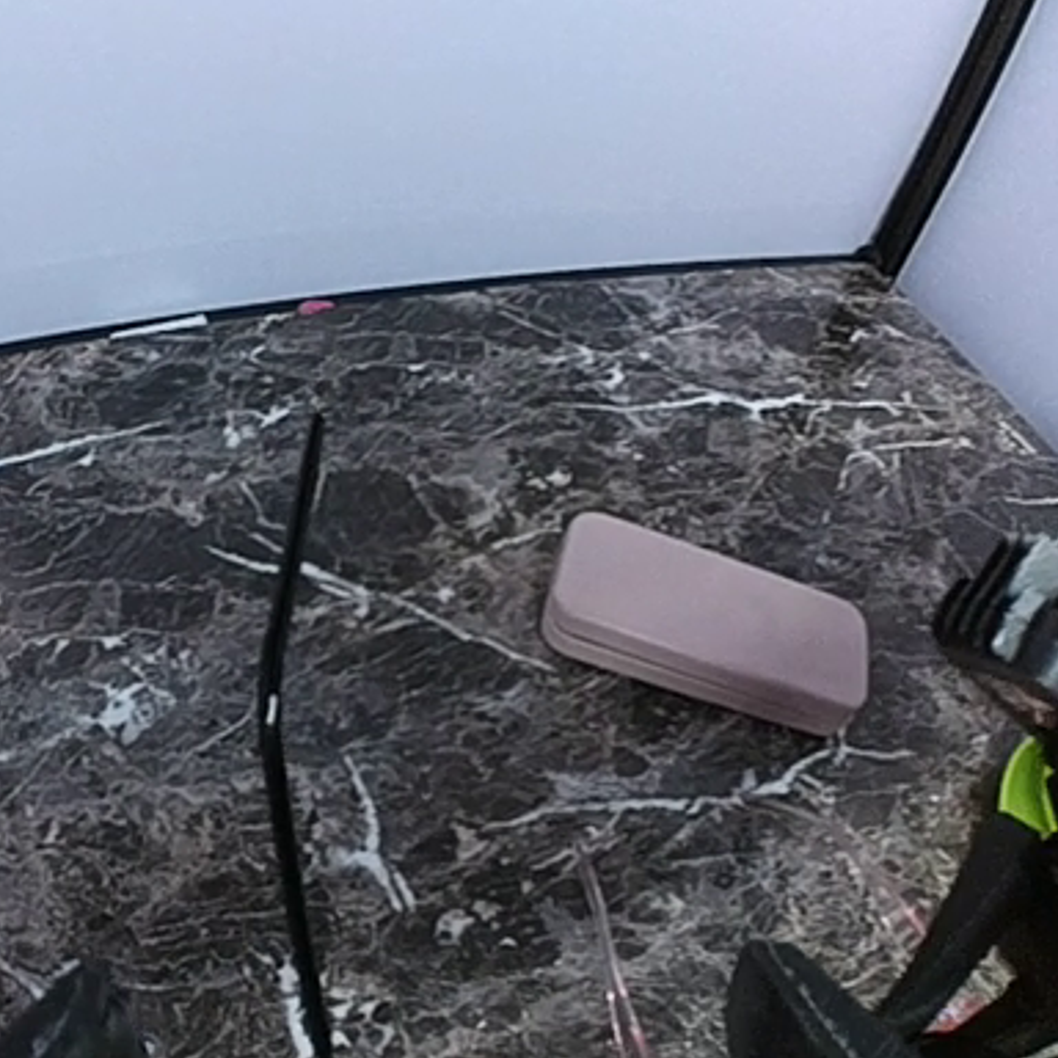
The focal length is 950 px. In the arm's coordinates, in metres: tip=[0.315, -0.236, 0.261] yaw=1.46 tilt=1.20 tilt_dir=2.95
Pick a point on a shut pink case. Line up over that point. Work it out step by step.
Shut pink case: pixel (703, 621)
Going straight down, the gripper lands: below the image
Gap right in the image ≈ 0.174 m
Gap up in the image ≈ 0.231 m
Image right, in the arm's axes = (cos(yaw), sin(yaw)) = (cos(1.46), sin(1.46)) = (0.111, 0.994)
Image up, in the arm's axes = (-sin(yaw), cos(yaw)) = (-0.994, 0.111)
Move = gap right × image right + gap up × image up = 0.174 × (0.111, 0.994) + 0.231 × (-0.994, 0.111) = (-0.210, 0.199) m
Target = tip + move = (0.315, -0.236) + (-0.210, 0.199) = (0.105, -0.037) m
Length of the move = √((-0.210)² + 0.199²) = 0.289 m
Lined up before moving (within 0.02 m)? 0.289 ≥ 0.02, so no
